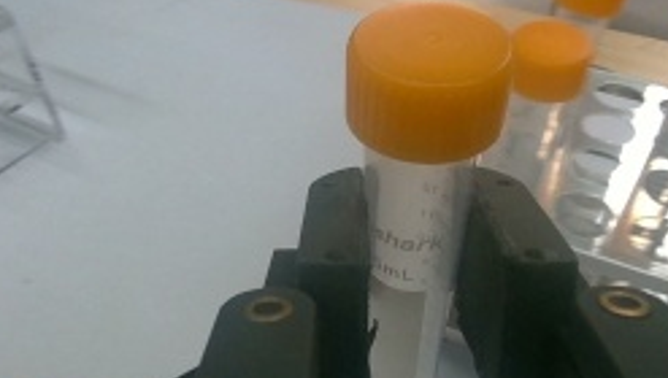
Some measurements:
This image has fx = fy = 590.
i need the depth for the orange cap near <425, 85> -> ~0.067 meters
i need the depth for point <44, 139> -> ~0.332 meters
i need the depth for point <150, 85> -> ~0.373 meters
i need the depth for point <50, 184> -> ~0.305 meters
